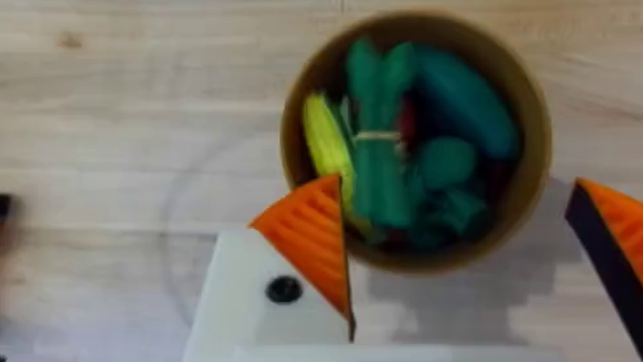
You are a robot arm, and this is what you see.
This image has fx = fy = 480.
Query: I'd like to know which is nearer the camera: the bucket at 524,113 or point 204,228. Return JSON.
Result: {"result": "bucket at 524,113"}
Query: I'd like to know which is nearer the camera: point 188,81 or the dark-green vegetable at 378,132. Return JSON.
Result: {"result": "dark-green vegetable at 378,132"}
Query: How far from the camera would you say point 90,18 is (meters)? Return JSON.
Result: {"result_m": 0.376}
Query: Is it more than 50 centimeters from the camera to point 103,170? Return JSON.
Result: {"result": false}
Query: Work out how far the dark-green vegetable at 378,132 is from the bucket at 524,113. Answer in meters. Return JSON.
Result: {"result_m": 0.082}
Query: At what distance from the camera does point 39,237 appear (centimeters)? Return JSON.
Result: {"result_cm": 37.7}
